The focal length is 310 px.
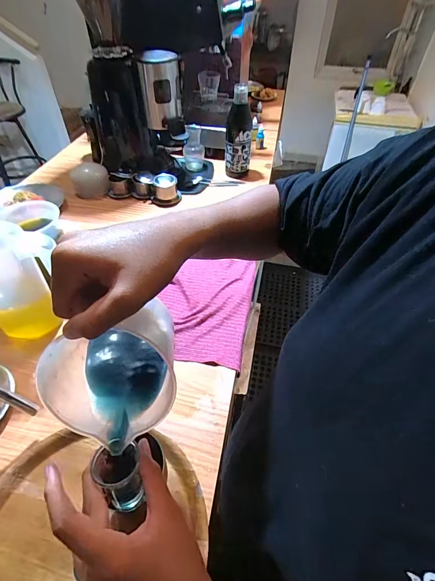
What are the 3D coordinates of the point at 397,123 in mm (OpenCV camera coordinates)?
(1137, -1051, 1961)

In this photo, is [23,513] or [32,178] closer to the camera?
[23,513]

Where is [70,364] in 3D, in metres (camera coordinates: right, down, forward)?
(-0.154, 0.078, 0.325)

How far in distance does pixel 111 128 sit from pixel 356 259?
1.132 metres

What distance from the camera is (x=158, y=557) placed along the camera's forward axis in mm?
233

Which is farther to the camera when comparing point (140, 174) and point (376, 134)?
point (376, 134)

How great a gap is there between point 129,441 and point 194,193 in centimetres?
82.2

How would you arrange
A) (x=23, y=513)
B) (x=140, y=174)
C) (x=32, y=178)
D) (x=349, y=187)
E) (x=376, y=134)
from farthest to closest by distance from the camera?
(x=376, y=134)
(x=32, y=178)
(x=140, y=174)
(x=23, y=513)
(x=349, y=187)

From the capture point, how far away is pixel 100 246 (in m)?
0.230

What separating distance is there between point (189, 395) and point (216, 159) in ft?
2.898

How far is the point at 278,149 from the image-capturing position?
127.6 centimetres

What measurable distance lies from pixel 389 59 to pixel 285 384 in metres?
2.707

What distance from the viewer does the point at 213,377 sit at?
544mm

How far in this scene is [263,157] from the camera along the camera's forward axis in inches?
46.06

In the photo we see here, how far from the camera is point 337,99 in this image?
208.2 cm

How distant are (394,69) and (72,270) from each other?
270.2cm

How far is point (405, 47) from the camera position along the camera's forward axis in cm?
199.3

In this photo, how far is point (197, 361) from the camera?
565 mm

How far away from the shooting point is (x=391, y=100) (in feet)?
6.437

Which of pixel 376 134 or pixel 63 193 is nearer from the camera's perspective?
pixel 63 193

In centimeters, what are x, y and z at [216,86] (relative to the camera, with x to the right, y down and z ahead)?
(-0.4, -72.2, 110.4)

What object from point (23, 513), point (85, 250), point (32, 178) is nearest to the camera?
point (85, 250)

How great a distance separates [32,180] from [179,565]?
1144 millimetres
